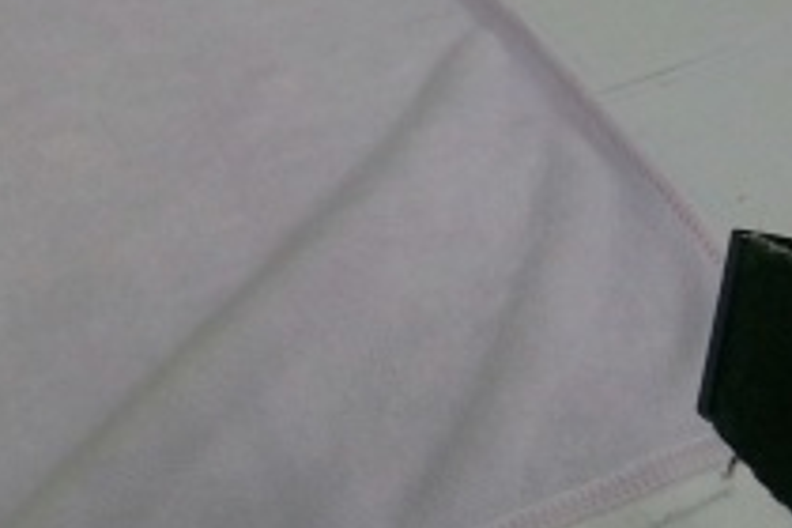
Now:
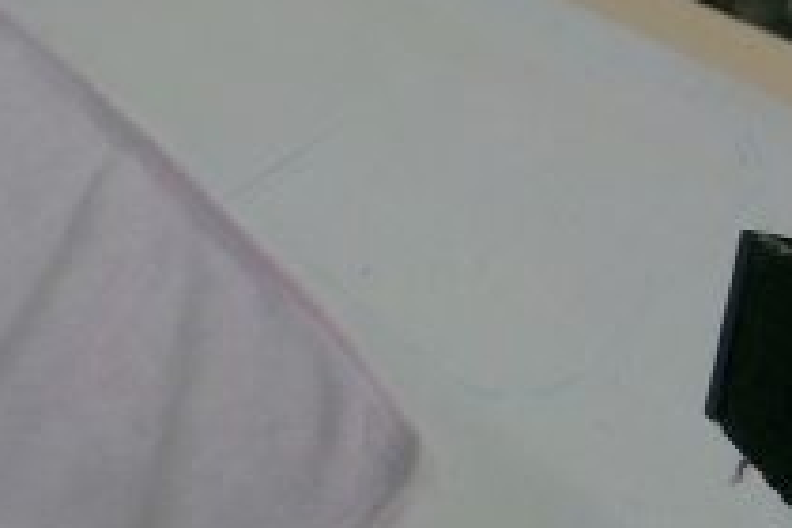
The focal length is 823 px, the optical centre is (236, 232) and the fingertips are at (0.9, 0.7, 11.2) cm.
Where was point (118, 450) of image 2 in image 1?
[461, 302]
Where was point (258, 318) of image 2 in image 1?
[621, 213]
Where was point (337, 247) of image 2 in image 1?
[713, 165]
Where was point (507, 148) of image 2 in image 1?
out of view
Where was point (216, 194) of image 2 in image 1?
[586, 84]
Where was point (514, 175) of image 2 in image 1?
out of view
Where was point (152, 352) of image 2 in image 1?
[502, 220]
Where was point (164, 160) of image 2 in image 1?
[529, 40]
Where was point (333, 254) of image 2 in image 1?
[708, 171]
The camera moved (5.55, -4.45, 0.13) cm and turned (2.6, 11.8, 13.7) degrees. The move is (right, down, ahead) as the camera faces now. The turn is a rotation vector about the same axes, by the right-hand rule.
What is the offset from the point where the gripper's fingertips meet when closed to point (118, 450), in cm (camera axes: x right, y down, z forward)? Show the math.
In image 1: (461, 302)
Lens distortion: small
Corrected for the turn = (461, 302) rotated by (-2.6, -11.8, -13.7) degrees = (302, 303)
Disparity in x = 302 - 118 = 184 px
Pixels from centre = 302 - 236 = 66 px
Depth = (focal length × move right - pixels from centre × move ahead) / disparity = (823 × 5.55 - 66 × 0.13) / 184 = (4567.65 - 8.58) / 184 = 4559.07 / 184 = 24.8 cm
Right of the camera = (x - centre x) × depth / focal length = (118 - 236) × 24.8 / 823 = -3.6 cm
Down from the camera = (y - centre y) × depth / focal length = (450 - 232) × 24.8 / 823 = 6.6 cm
Offset = (right, down, depth) - fingertips = (-3.6, 6.6, 24.8) - (0.9, 0.7, 11.2) = (-4.5, 5.9, 13.6) cm
Between the fingers? no
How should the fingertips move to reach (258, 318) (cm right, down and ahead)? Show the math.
In image 1: (621, 213)
Lens distortion: small
Corrected for the turn = (621, 213) rotated by (-2.6, -11.8, -13.7) degrees = (421, 185)
Disparity in x = 421 - 258 = 163 px
Pixels from centre = 421 - 236 = 185 px
Depth = (focal length × move right - pixels from centre × move ahead) / disparity = (823 × 5.55 - 185 × 0.13) / 163 = (4567.65 - 24.05) / 163 = 4543.6 / 163 = 27.9 cm
Right of the camera = (x - centre x) × depth / focal length = (258 - 236) × 27.9 / 823 = 0.7 cm
Down from the camera = (y - centre y) × depth / focal length = (318 - 232) × 27.9 / 823 = 2.9 cm
Offset = (right, down, depth) - fingertips = (0.7, 2.9, 27.9) - (0.9, 0.7, 11.2) = (-0.2, 2.2, 16.7) cm
Between the fingers? no
